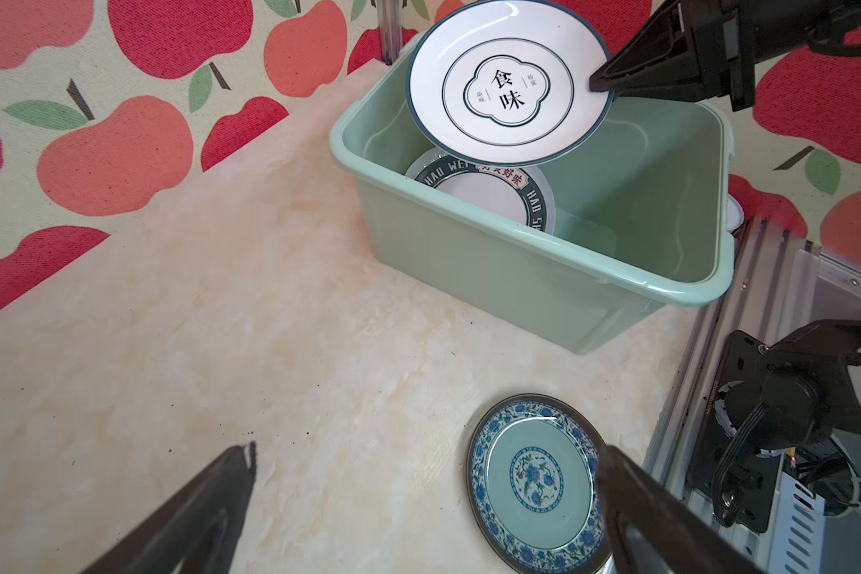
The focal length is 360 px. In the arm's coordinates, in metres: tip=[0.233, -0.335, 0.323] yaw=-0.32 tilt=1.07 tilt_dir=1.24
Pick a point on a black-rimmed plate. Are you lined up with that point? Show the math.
Black-rimmed plate: at (507, 83)
Spot straight below the gripper: (416, 504)
Error right in the picture ≈ 0.074 m
Error up in the picture ≈ 0.278 m
Picture right, in the arm's axes = (cos(yaw), sin(yaw)) = (cos(-0.32), sin(-0.32)) = (0.949, -0.315)
Picture up, in the arm's axes = (-sin(yaw), cos(yaw)) = (0.315, 0.949)
Move = error right × picture right + error up × picture up = 0.074 × (0.949, -0.315) + 0.278 × (0.315, 0.949) = (0.158, 0.241) m
Target = tip + move = (0.233, -0.335) + (0.158, 0.241) = (0.391, -0.094) m
Length of the move = √(0.158² + 0.241²) = 0.288 m
Lined up (within 0.02 m)? 0.288 ≥ 0.02, so no
